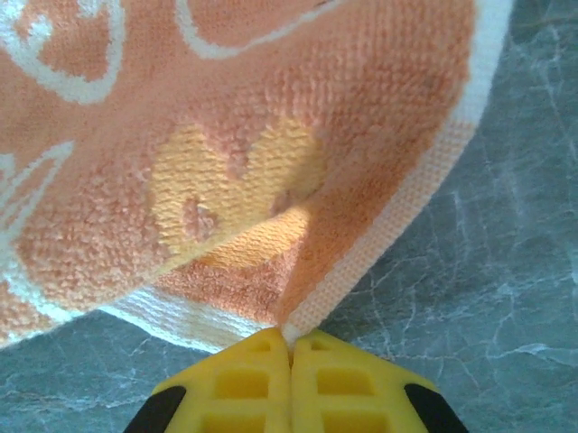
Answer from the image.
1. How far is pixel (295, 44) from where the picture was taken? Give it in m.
0.069
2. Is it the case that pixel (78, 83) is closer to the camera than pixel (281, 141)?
no
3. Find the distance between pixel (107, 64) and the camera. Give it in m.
0.088
